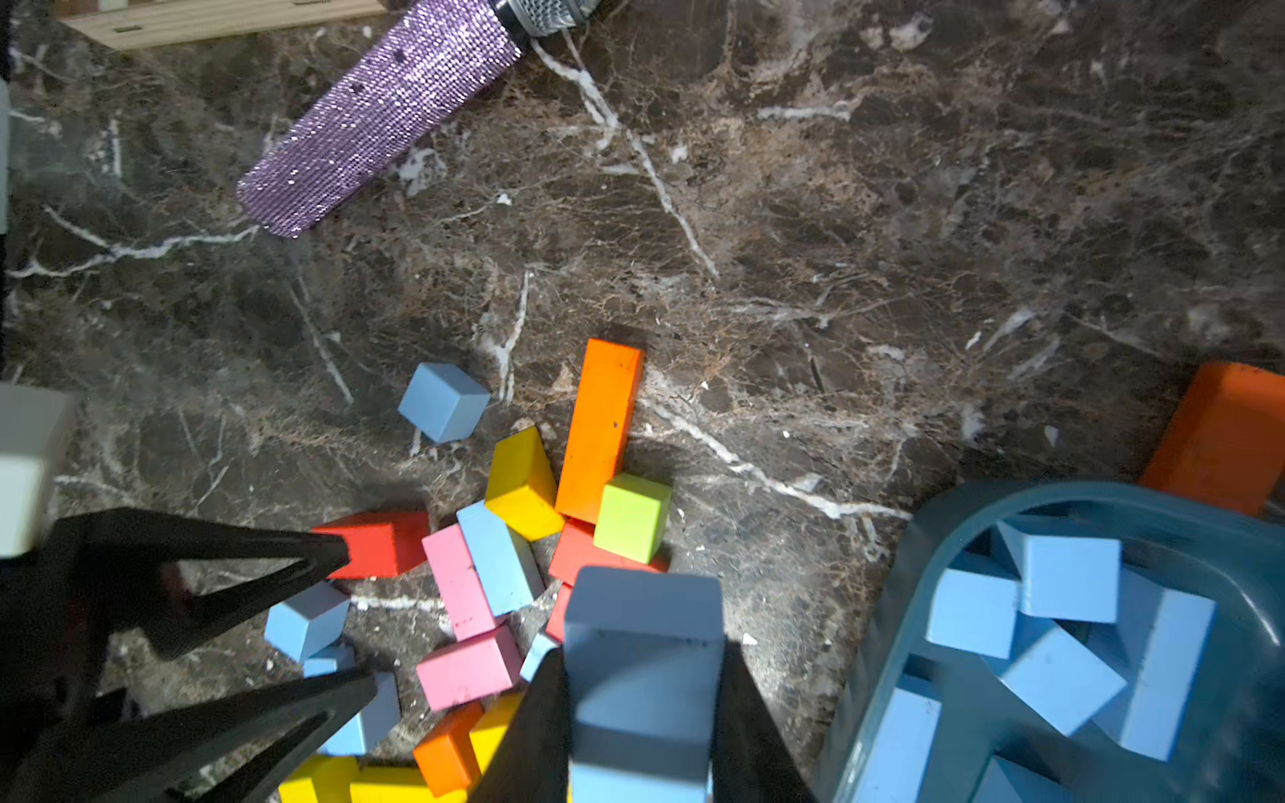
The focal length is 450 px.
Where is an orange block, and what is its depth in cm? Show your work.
Position in the image: (613, 363)
Edges: (579, 518), (617, 344)
Span in pixels = sqrt((617 - 579)^2 + (518 - 344)^2) = 178 px
Real span: about 8.8 cm
Distance from the camera = focal length * real span / span in pixels = 450 * 8.8 / 178 = 22.2 cm
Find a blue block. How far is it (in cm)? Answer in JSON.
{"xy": [444, 403], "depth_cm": 23.9}
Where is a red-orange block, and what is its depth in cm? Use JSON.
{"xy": [385, 537], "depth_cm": 25.3}
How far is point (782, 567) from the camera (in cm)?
22.9
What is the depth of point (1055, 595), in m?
0.17
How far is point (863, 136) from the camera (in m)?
0.21
